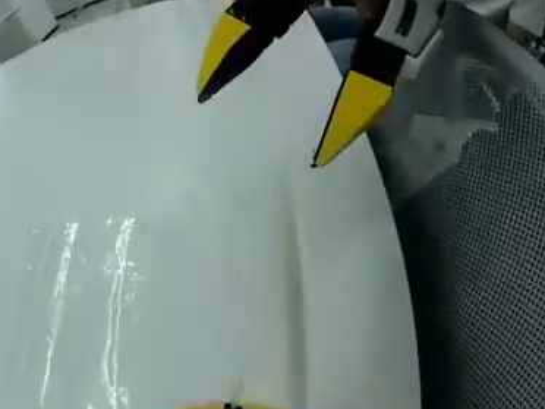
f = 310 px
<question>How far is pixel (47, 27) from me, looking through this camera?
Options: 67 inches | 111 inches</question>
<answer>111 inches</answer>
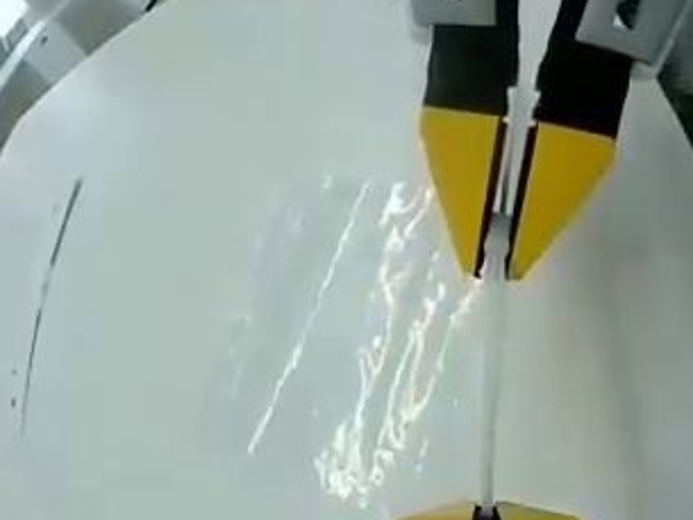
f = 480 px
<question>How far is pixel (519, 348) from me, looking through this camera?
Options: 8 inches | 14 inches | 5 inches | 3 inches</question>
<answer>8 inches</answer>
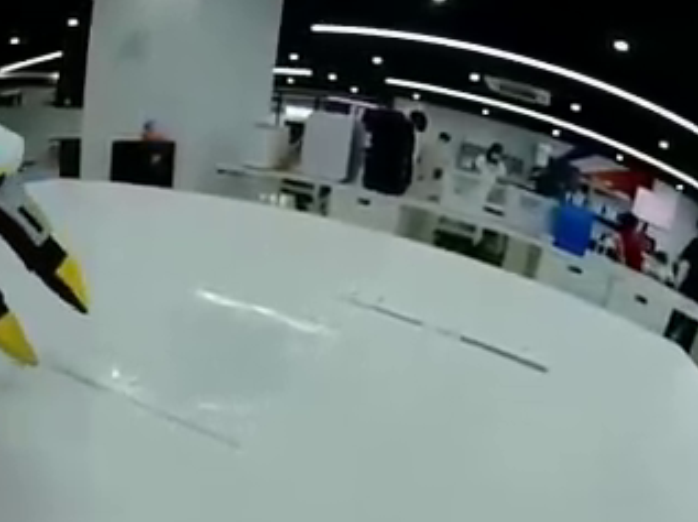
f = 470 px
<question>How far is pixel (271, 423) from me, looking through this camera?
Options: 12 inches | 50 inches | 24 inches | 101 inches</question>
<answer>12 inches</answer>
